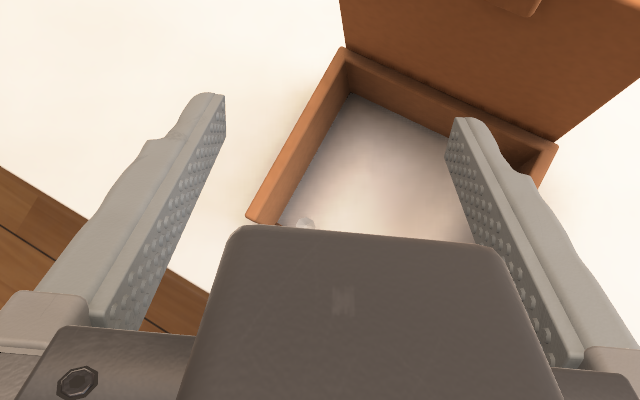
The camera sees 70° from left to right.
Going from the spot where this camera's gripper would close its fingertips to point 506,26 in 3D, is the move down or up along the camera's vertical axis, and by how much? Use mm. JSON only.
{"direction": "up", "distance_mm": 43}

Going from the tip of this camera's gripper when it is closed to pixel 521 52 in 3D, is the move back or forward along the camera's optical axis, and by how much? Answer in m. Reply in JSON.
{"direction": "forward", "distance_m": 0.027}

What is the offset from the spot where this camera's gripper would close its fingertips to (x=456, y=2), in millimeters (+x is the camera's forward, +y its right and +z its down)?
(19, 49, -53)

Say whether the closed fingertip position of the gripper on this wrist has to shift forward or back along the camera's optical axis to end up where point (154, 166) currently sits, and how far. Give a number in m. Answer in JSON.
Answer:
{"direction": "back", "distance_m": 0.049}

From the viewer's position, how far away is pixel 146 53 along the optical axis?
35.2 cm

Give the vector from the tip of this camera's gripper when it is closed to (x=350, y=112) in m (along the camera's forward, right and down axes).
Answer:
(0.157, 0.015, -0.035)

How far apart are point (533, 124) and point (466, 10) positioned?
91mm

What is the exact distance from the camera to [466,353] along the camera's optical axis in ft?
0.13

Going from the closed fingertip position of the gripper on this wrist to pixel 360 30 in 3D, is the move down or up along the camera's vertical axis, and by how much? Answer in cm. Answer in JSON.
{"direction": "up", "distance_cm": 6.6}

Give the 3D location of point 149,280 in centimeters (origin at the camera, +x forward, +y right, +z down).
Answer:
(10.0, -3.7, 1.8)

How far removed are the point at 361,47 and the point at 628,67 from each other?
0.14 meters

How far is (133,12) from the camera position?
1.180 feet

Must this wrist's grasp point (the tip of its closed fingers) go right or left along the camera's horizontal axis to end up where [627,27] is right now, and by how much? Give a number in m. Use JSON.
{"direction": "right", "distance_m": 0.095}

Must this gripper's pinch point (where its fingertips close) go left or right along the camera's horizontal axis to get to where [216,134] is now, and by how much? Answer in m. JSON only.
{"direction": "left", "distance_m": 0.041}

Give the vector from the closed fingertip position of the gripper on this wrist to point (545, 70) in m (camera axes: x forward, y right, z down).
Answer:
(0.030, 0.090, -0.029)

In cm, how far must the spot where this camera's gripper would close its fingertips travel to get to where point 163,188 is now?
7.5

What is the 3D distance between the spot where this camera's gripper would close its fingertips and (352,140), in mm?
156

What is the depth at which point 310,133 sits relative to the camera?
285 mm

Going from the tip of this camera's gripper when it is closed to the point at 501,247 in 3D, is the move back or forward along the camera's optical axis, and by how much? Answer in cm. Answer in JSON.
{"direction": "back", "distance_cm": 5.4}
